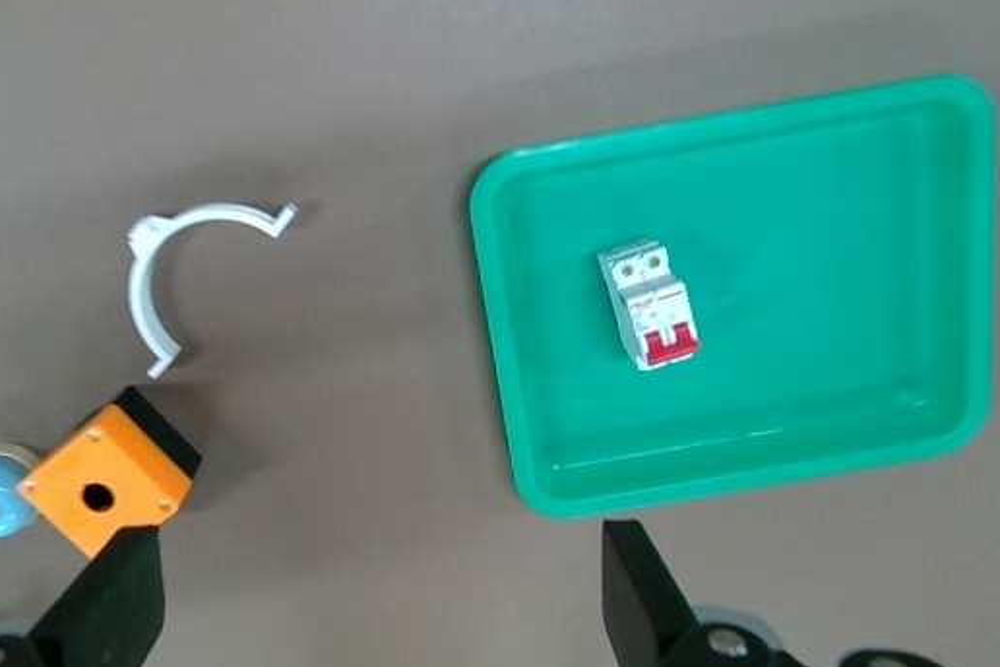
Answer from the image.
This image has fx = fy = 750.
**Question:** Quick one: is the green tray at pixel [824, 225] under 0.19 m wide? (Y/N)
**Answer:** N

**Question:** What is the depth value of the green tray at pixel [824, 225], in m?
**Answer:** 0.505 m

